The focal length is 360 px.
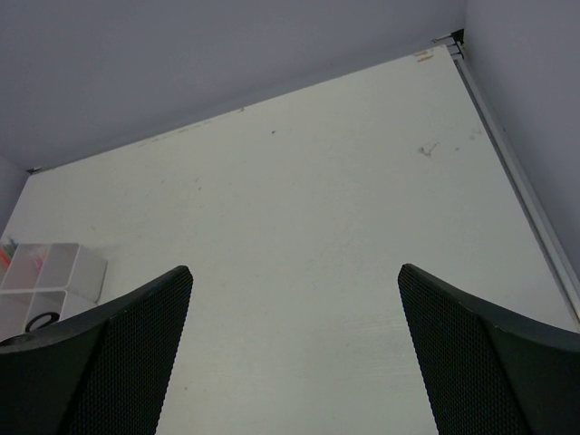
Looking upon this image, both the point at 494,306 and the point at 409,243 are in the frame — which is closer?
the point at 494,306

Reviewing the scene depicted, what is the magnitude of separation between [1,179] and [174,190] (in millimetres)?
573

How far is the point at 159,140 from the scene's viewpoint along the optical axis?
2.812 ft

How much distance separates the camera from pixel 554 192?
0.47m

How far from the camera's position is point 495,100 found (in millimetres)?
596

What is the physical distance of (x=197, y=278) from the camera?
612 mm

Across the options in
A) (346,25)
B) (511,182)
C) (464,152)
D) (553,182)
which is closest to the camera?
(553,182)

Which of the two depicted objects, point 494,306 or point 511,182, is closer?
point 494,306

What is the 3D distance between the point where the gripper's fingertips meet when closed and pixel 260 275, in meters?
0.43

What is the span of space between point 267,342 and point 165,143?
0.56 meters

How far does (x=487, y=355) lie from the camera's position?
80 millimetres

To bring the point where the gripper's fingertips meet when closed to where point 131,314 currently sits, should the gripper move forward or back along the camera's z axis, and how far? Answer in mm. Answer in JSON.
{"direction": "back", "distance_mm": 53}

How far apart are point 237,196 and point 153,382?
580mm

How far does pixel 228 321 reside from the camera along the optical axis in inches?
21.69

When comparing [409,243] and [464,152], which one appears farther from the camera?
[464,152]

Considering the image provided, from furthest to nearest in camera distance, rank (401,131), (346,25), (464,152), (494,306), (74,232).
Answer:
(74,232)
(346,25)
(401,131)
(464,152)
(494,306)

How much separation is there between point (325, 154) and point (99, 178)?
570mm

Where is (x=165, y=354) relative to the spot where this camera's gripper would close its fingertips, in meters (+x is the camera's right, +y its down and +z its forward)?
(-0.043, 0.027, -0.030)

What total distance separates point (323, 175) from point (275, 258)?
0.17 metres

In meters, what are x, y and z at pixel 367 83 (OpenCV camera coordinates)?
(0.141, -0.281, 0.716)

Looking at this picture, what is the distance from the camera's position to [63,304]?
58.7cm

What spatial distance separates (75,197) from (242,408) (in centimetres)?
67.3

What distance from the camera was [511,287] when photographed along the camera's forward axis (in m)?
0.44

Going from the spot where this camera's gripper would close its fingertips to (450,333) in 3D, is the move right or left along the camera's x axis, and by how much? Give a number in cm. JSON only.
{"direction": "right", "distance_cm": 4.5}

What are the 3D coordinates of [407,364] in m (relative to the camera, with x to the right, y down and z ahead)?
(0.136, 0.175, 0.439)

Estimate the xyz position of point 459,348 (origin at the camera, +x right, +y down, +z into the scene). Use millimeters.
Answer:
(43, 33, 94)

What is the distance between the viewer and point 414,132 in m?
0.61
